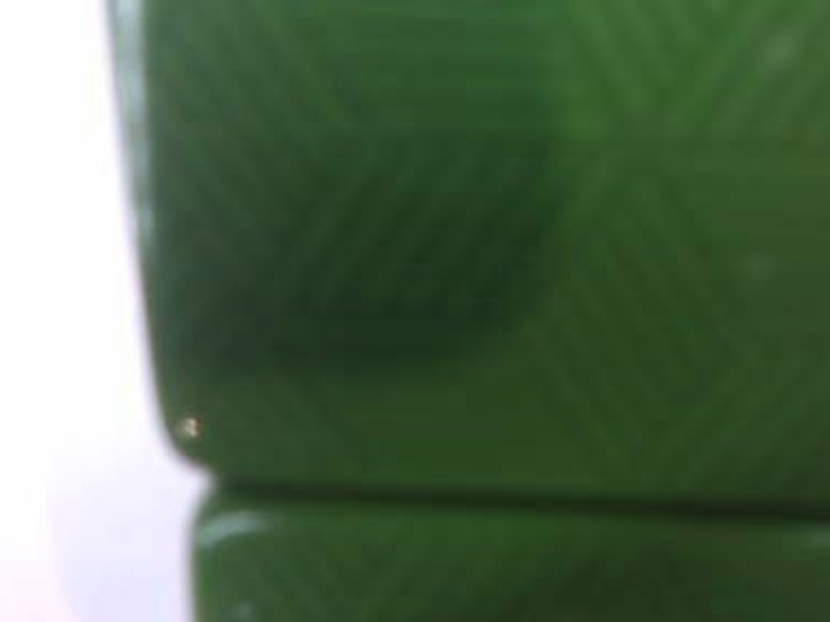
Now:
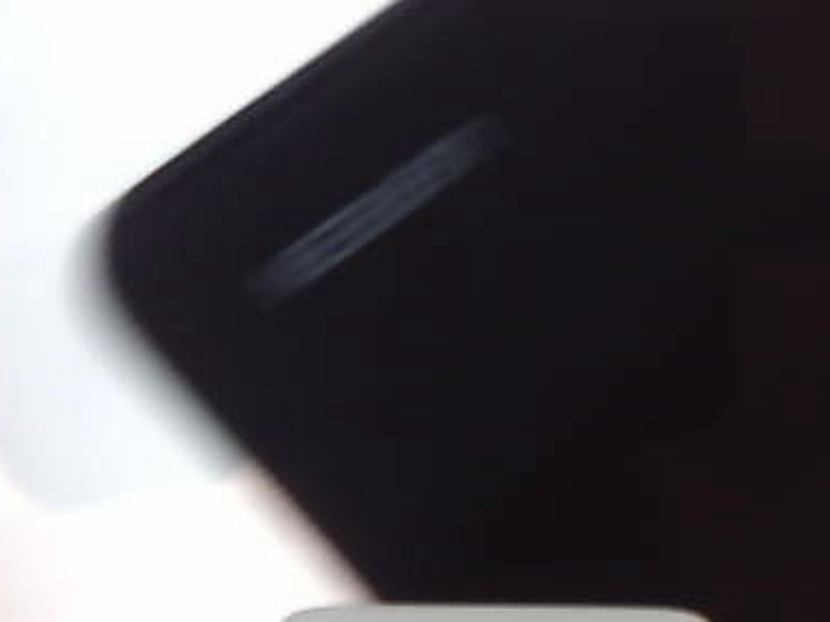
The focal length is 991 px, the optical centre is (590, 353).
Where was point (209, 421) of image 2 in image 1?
out of view
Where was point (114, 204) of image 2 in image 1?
out of view
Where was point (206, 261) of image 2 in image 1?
out of view
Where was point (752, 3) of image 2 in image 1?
out of view
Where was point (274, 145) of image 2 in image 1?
out of view
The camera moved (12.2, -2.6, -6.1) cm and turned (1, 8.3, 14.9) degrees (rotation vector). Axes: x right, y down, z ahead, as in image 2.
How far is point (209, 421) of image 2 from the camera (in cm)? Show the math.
Match in image 1: out of view, so can't triangulate
Depth by eye: about 15.9 cm
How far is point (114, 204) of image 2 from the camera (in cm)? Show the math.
Match in image 1: out of view, so can't triangulate
Depth by eye: about 14.6 cm
